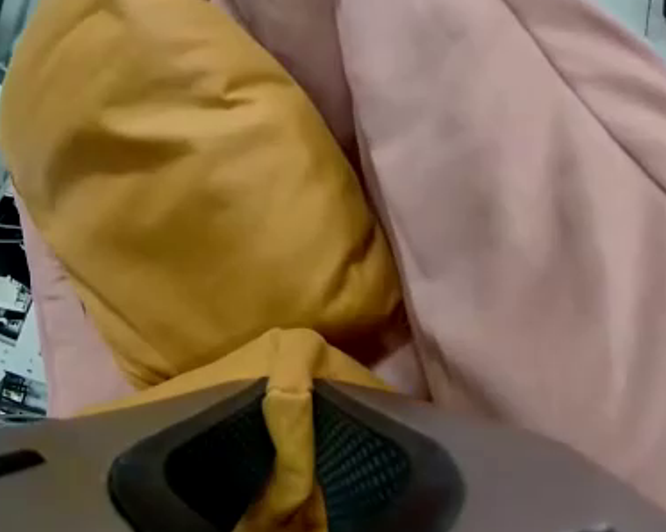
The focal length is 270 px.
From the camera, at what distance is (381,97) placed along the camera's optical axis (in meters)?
0.12

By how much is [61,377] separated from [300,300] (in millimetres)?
383

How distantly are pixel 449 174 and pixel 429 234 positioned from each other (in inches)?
1.08

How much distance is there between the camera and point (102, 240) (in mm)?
172

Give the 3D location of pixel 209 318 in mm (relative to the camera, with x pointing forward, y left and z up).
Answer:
(187, 91, -41)

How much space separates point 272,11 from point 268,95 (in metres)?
0.09

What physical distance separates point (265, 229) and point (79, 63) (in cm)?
18.9

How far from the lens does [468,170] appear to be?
92 millimetres

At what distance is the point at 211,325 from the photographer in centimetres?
19.0

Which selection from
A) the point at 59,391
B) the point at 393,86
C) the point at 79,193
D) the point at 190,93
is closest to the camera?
the point at 393,86

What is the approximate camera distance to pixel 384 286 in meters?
0.20

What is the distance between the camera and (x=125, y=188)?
15.2cm

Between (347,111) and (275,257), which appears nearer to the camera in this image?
(275,257)

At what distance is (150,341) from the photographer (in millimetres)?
207

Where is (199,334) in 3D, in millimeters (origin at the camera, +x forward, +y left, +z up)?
(195, 105, -56)

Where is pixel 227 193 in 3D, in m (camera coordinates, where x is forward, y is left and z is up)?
(0.153, 0.064, 0.045)

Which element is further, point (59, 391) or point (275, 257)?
point (59, 391)

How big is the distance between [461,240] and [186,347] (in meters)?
0.21

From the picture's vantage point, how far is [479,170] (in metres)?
0.09

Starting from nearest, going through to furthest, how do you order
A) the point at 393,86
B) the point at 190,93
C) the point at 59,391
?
the point at 393,86, the point at 190,93, the point at 59,391

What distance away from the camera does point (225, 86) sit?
5.57 inches

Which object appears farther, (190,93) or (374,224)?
(374,224)

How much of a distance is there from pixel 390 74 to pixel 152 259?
19.3cm
